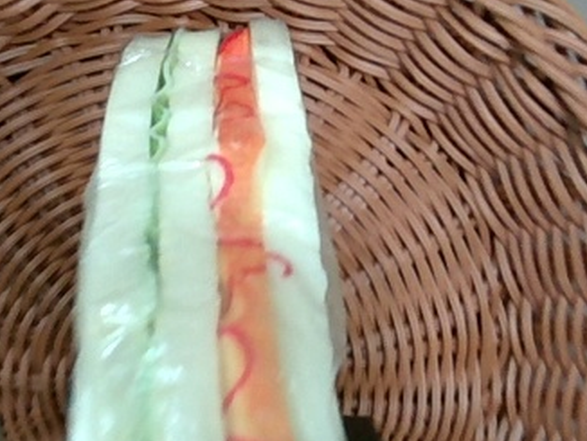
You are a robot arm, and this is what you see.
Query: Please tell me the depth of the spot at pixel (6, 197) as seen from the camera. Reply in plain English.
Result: The camera is 20.9 centimetres from the spot at pixel (6, 197).
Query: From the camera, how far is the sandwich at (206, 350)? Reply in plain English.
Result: Roughly 13.0 centimetres.
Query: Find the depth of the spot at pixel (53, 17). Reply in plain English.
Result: About 19.5 centimetres from the camera.
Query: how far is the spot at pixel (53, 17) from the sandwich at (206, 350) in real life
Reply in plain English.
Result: I'd say 11.8 centimetres.
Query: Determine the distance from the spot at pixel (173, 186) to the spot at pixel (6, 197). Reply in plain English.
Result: They're about 8.1 centimetres apart.
